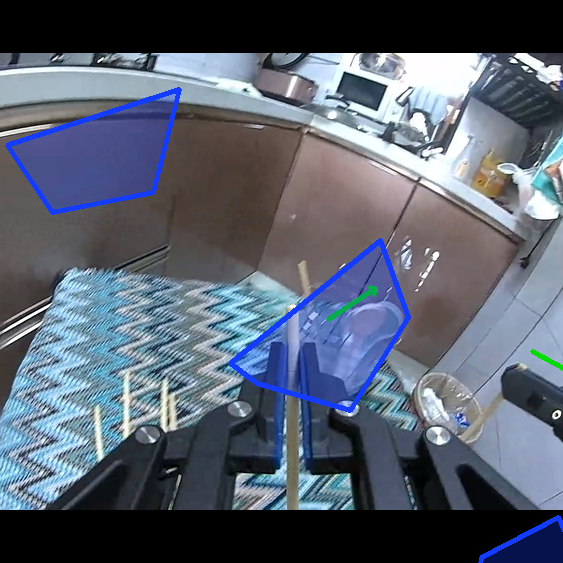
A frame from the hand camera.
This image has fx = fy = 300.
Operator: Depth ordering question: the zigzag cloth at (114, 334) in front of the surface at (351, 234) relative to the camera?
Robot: yes
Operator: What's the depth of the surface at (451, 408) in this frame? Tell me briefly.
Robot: The surface at (451, 408) sits about 775 millimetres away.
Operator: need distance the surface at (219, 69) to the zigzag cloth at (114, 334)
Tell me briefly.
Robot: Best guess: 1295 millimetres.
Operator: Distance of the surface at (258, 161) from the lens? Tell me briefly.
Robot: Roughly 844 millimetres from the viewpoint.
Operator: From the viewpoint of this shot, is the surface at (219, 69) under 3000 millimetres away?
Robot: yes
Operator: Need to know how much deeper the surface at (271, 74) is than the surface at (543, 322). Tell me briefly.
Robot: Close to 519 millimetres.
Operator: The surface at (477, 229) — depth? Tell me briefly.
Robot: Maybe 860 millimetres.
